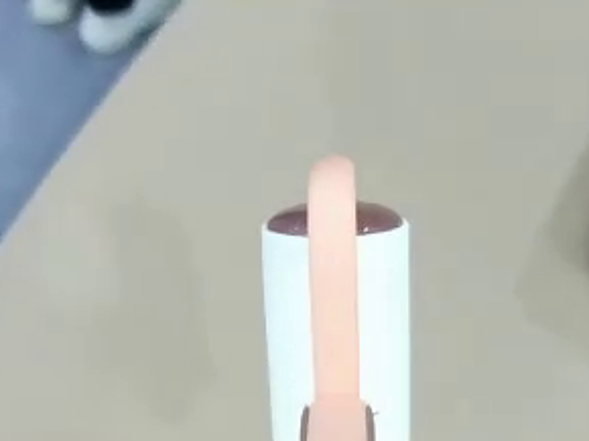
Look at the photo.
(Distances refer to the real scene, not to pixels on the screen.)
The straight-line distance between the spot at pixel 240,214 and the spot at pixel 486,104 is 20 cm.
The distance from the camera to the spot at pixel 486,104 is 54 cm.
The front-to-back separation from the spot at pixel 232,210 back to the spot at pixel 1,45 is 103 cm.
